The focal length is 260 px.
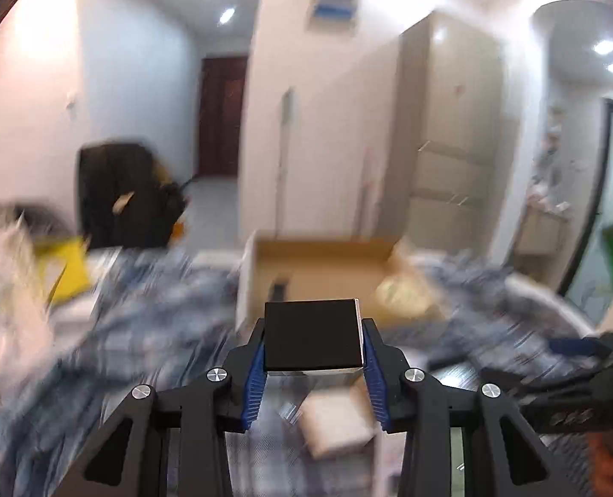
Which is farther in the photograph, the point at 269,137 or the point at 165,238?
the point at 269,137

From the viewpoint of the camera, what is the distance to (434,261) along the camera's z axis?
50.0 centimetres

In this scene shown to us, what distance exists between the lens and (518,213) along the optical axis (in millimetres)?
1400

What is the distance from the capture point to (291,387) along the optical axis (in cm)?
21.6

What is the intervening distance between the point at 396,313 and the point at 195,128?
175.24 inches

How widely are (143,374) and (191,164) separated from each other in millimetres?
4349

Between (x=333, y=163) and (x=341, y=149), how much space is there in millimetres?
108

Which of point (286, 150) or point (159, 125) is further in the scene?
point (159, 125)

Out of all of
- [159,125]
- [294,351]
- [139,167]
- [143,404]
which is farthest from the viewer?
[159,125]

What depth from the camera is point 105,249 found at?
3.700 ft

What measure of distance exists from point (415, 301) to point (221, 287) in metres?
0.239

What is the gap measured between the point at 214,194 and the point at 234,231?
1.307 meters

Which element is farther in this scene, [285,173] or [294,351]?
[285,173]

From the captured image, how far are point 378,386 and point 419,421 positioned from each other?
25 millimetres

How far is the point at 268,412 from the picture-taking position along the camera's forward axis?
195 millimetres

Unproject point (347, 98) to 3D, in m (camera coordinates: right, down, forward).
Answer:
(0.249, -0.952, 1.453)

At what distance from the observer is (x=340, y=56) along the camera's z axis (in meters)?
1.323

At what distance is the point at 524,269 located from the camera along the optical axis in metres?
2.105

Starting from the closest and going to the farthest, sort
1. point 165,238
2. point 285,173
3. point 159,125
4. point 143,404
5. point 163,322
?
point 143,404 < point 163,322 < point 165,238 < point 285,173 < point 159,125

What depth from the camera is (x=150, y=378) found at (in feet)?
0.606

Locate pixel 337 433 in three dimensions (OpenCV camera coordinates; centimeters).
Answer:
(2.2, 13.8, 16.0)

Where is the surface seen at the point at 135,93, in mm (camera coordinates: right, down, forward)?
(-1686, -1537, 1827)

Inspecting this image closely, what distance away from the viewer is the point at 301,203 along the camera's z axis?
172.8cm
